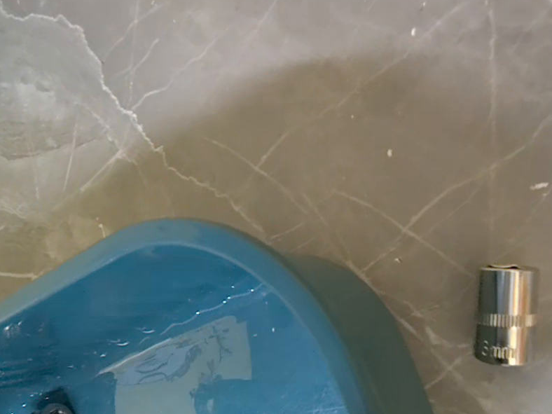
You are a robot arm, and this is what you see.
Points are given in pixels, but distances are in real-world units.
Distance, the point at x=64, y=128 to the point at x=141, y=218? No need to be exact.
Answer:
2 inches
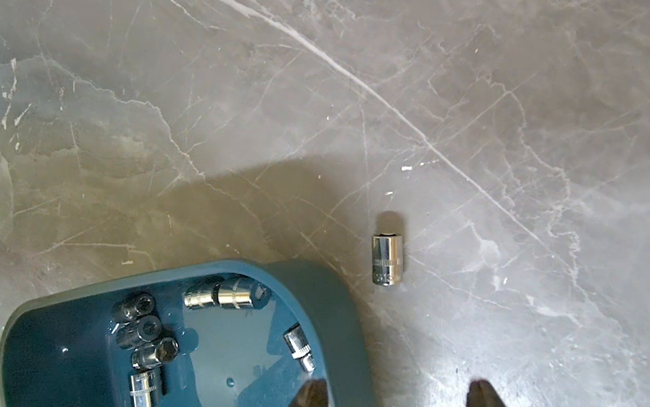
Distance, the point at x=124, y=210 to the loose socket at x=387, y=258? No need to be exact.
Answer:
9 inches
